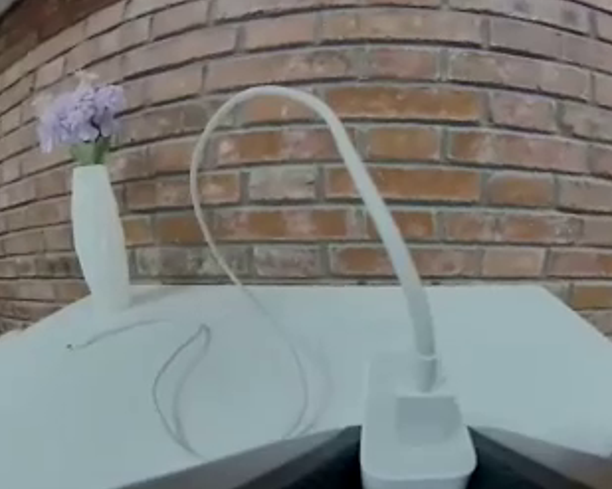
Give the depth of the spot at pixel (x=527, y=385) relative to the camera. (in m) About 0.186 meters.
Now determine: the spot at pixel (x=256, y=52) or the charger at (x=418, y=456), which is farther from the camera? The spot at pixel (x=256, y=52), I'd say.
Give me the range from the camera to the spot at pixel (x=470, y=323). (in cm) 30.6 centimeters or so.
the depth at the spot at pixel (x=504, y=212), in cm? Somewhere near 38.8 centimeters.
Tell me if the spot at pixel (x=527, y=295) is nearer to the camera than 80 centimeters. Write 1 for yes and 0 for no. 1
